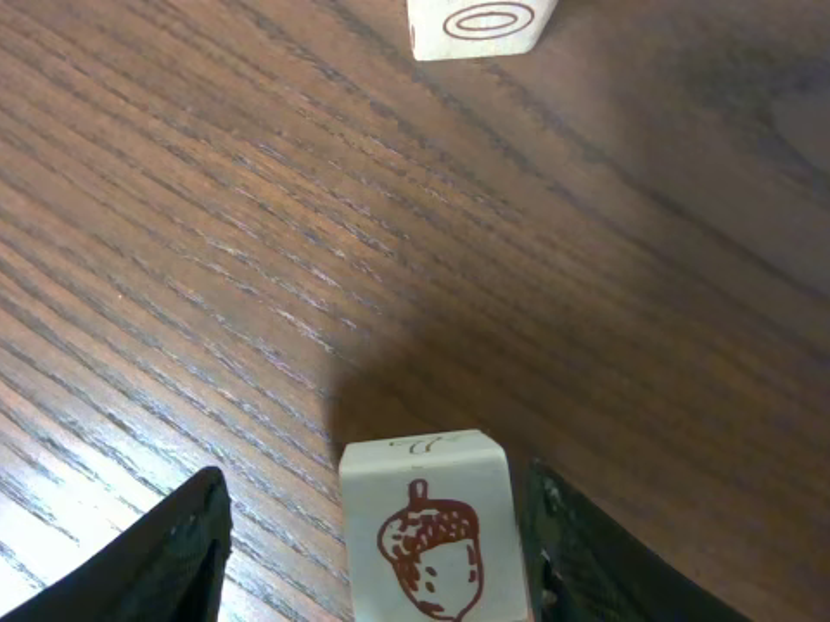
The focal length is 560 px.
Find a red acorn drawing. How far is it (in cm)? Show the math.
Location: (429, 546)
Edge pixels: (385, 520), (483, 583)
Apparent size = √((483 - 385)² + (583 - 520)²) = 117 px
True size ≈ 2.0 cm
Depth = focal length × true size / apparent size = 560 × 2.0 / 117 = 9.6 cm
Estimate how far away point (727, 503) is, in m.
0.127
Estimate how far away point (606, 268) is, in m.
0.132
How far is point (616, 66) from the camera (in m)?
0.136
